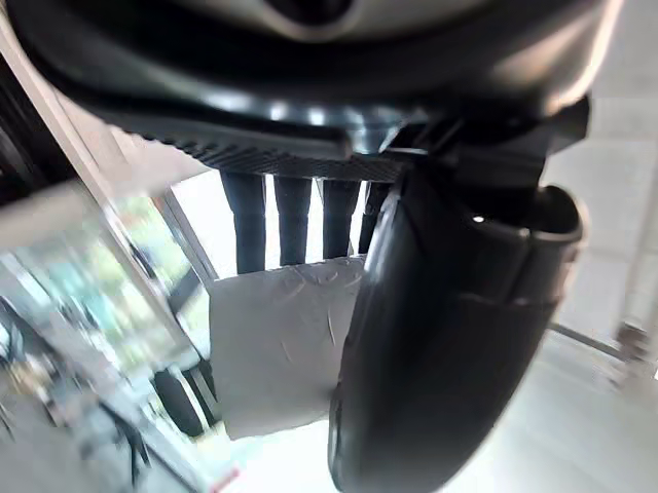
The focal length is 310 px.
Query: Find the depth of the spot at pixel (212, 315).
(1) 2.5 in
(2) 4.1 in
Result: 2
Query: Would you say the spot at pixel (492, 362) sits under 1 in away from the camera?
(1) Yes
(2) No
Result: 2
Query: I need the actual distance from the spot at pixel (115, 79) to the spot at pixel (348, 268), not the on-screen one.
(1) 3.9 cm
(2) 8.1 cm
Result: 2
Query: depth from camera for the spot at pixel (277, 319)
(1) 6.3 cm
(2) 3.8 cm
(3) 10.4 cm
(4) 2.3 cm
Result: 3
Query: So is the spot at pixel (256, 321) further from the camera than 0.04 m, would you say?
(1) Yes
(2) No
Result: 1
